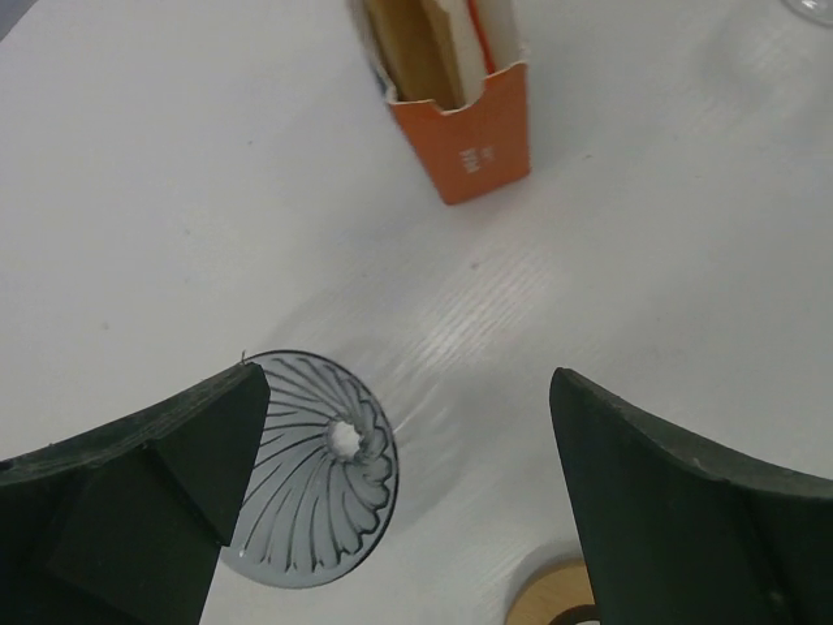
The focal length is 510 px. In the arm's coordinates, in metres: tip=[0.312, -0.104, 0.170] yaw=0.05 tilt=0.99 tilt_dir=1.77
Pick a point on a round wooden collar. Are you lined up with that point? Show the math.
Round wooden collar: at (556, 598)
Going straight down, the gripper lands at: (474, 368)
Error right in the picture ≈ 0.046 m
Error up in the picture ≈ -0.119 m
Picture right, in the arm's axes = (cos(yaw), sin(yaw)) = (cos(0.05), sin(0.05)) = (0.999, 0.050)
Picture up, in the arm's axes = (-sin(yaw), cos(yaw)) = (-0.050, 0.999)
Move = error right × picture right + error up × picture up = 0.046 × (0.999, 0.050) + (-0.119) × (-0.050, 0.999) = (0.052, -0.117) m
Goal = tip + move = (0.312, -0.104) + (0.052, -0.117) = (0.364, -0.221) m
Distance to move = √(0.052² + (-0.117)²) = 0.128 m
Lined up (within 0.02 m)? 0.128 ≥ 0.02, so no
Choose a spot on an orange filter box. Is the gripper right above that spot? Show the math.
Orange filter box: at (473, 149)
Going straight down, the gripper lands at: (474, 368)
Error right in the picture ≈ 0.009 m
Error up in the picture ≈ 0.101 m
Picture right, in the arm's axes = (cos(yaw), sin(yaw)) = (cos(0.05), sin(0.05)) = (0.999, 0.050)
Picture up, in the arm's axes = (-sin(yaw), cos(yaw)) = (-0.050, 0.999)
Move = error right × picture right + error up × picture up = 0.009 × (0.999, 0.050) + 0.101 × (-0.050, 0.999) = (0.004, 0.101) m
Goal = tip + move = (0.312, -0.104) + (0.004, 0.101) = (0.316, -0.003) m
Distance to move = √(0.004² + 0.101²) = 0.101 m
Lined up (within 0.02 m)? 0.101 ≥ 0.02, so no
